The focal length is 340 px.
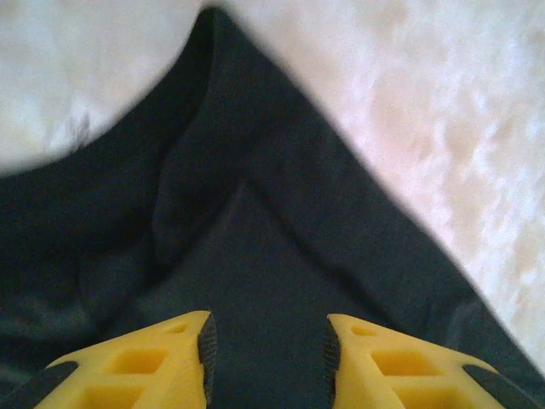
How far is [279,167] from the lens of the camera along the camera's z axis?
0.198 metres

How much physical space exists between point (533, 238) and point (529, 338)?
9.5cm

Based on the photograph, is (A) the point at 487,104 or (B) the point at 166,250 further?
(A) the point at 487,104

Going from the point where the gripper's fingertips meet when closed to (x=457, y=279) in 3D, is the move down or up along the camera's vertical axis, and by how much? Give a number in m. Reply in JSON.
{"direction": "down", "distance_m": 0.024}

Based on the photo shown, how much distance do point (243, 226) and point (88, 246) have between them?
0.258 feet

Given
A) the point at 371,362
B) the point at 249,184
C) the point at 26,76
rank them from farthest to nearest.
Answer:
the point at 249,184 → the point at 26,76 → the point at 371,362

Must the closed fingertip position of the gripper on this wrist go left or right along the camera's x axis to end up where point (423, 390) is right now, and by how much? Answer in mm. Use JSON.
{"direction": "right", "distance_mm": 27}

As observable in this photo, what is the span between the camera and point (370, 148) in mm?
227

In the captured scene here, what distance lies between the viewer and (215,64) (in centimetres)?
18.1

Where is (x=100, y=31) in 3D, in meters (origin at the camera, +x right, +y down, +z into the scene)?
(-0.079, -0.084, 0.158)

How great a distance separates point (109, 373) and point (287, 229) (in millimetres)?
146

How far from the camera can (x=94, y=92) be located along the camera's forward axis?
0.158 metres

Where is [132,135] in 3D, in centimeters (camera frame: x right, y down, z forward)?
(-6.7, -3.5, 16.5)

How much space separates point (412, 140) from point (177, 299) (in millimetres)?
193

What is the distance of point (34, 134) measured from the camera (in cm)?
14.9

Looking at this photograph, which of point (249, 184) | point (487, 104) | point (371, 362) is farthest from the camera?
point (487, 104)

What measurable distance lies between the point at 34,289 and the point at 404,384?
15.8cm

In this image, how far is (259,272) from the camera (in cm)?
19.3

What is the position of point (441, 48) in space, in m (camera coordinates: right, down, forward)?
(0.133, -0.121, 0.252)

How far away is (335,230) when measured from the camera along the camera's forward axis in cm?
21.5

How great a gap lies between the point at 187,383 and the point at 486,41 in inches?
13.14

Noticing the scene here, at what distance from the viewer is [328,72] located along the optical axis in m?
0.211

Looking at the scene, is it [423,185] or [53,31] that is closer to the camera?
[53,31]

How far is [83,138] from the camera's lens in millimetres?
157

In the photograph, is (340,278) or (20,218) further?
(340,278)

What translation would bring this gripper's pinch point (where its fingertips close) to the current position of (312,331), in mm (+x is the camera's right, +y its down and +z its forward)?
(28, 44, 116)

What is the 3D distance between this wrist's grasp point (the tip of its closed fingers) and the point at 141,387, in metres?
0.042
